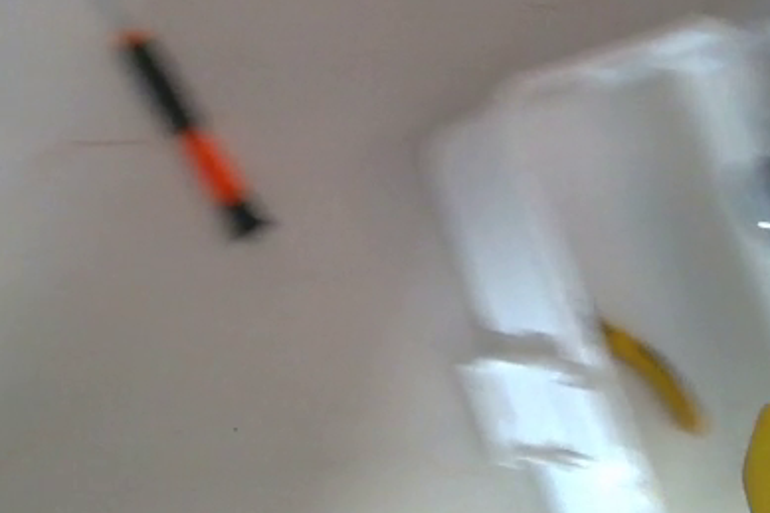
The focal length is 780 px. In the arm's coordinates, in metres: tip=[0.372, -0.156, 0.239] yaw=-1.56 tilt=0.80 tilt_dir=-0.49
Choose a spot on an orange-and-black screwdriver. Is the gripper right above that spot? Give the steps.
Orange-and-black screwdriver: pixel (139, 50)
Where the gripper would land: (90, 380)
Offset right in the image: about 0.009 m
Offset up in the image: about 0.126 m
Image right, in the arm's axes = (cos(yaw), sin(yaw)) = (cos(-1.56), sin(-1.56)) = (0.011, -1.000)
Image up, in the arm's axes = (-sin(yaw), cos(yaw)) = (1.000, 0.011)
Move = offset right * image right + offset up * image up = 0.009 * (0.011, -1.000) + 0.126 * (1.000, 0.011) = (0.126, -0.008) m
Target = tip + move = (0.372, -0.156) + (0.126, -0.008) = (0.498, -0.164) m
Distance to move = sqrt(0.126^2 + (-0.008)^2) = 0.126 m
Lined up (within 0.02 m)? 0.126 >= 0.02, so no
